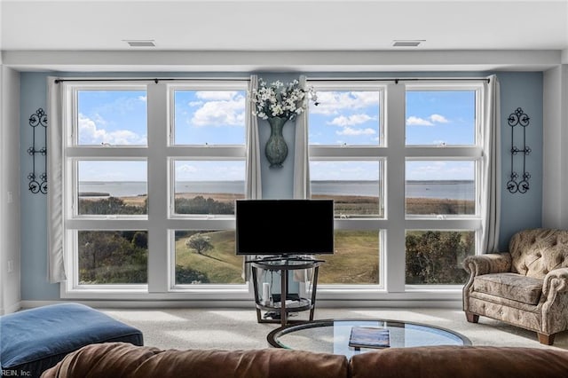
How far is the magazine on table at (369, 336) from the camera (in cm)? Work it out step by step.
Edges: (349, 337), (389, 337)
Real size: about 25.4 cm
Apparent size = 389 - 349 = 40 px
Focal length: about 510 px
Distance from the camera = focal length * real size / apparent size = 510 * 25.4 / 40 = 323.9 cm
